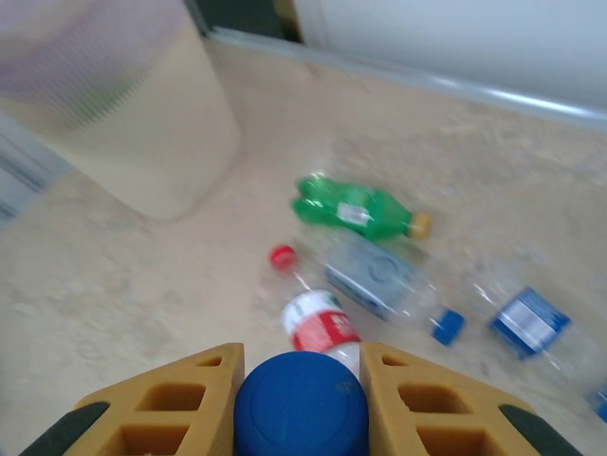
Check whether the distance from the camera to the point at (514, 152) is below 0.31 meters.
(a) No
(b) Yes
a
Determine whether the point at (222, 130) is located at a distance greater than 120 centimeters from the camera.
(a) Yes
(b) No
b
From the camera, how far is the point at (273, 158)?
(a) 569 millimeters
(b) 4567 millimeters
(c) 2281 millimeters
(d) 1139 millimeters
a
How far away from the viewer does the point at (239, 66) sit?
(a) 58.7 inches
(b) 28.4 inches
b
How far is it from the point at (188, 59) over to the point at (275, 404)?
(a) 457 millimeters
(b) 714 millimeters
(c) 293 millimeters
a
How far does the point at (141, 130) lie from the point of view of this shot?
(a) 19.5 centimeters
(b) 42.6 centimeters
b
